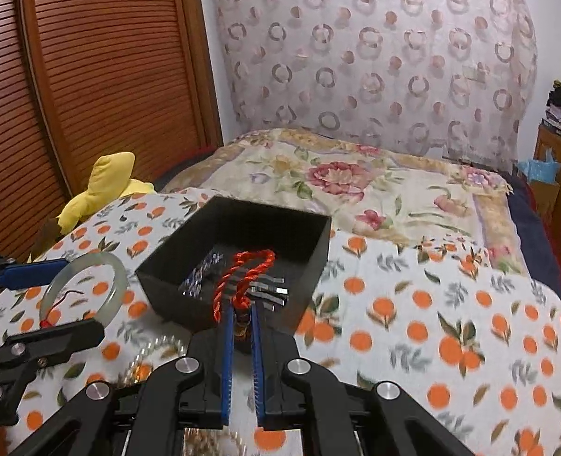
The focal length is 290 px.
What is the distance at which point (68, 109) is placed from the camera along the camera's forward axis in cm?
63.8

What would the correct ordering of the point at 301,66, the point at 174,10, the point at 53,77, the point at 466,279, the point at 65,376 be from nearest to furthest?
1. the point at 65,376
2. the point at 466,279
3. the point at 53,77
4. the point at 174,10
5. the point at 301,66

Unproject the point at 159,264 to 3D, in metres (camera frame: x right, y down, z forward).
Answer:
(-0.106, 0.032, 0.235)

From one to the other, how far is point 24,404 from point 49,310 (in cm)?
12.5

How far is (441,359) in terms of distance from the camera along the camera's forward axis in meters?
0.193

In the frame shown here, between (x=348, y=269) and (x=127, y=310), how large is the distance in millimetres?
226

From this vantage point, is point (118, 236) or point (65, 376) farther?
point (118, 236)

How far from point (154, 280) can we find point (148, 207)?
0.242m

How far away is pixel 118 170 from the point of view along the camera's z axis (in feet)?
1.860

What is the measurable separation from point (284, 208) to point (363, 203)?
2.322 feet

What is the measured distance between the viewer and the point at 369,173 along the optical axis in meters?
1.103

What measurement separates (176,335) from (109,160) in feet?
1.596

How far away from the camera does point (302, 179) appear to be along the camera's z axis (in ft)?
3.501

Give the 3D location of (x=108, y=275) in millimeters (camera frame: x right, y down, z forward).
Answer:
(-198, 55, 287)

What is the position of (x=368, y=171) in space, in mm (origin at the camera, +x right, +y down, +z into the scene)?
(360, -228, 1119)

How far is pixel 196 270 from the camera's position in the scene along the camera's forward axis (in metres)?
0.280

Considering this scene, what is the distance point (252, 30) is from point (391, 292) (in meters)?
2.148

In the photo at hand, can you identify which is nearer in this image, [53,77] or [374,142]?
[53,77]

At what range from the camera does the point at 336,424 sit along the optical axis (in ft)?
0.184

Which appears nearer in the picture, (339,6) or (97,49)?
(97,49)

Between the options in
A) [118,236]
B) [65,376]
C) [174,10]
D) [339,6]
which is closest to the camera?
[65,376]

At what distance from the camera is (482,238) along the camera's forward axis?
0.734 m

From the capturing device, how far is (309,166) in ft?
3.894
